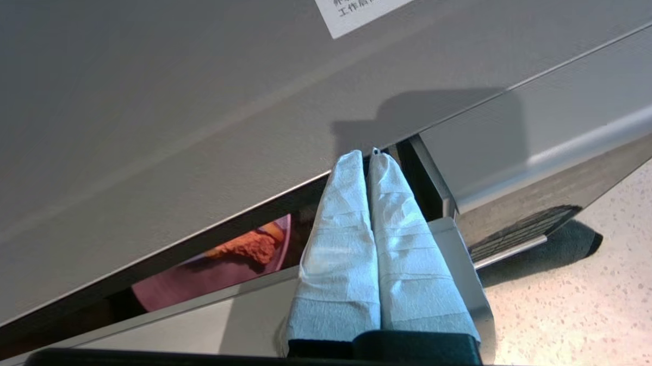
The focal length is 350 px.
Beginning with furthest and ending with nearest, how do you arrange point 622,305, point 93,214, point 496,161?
point 622,305 > point 93,214 > point 496,161

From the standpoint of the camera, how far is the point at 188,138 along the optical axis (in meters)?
0.142

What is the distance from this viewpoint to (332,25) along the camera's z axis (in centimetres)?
14.5

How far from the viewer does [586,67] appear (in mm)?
110

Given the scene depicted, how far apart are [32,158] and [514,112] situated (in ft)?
0.686

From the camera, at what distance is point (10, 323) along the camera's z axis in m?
0.146

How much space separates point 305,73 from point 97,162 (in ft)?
0.326

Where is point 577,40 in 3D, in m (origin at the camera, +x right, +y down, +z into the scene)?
(0.083, -0.047, 0.114)

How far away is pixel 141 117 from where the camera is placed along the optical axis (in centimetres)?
15.4

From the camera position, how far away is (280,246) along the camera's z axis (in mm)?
362

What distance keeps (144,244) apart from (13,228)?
8.0cm

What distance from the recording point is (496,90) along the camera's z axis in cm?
11.6

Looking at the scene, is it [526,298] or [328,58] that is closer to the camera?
[328,58]

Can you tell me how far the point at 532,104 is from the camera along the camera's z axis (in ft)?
0.365

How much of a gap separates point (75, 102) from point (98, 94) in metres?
0.014

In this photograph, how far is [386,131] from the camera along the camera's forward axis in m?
0.120

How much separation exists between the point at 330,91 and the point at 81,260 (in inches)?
4.67

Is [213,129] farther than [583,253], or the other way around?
[583,253]

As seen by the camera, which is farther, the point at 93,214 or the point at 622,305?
the point at 622,305

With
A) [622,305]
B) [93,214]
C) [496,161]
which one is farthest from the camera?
[622,305]

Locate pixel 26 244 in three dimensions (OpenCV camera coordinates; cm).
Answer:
(-13.0, 2.7, 15.3)

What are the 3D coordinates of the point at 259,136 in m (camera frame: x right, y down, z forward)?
(-0.025, -0.017, 0.132)
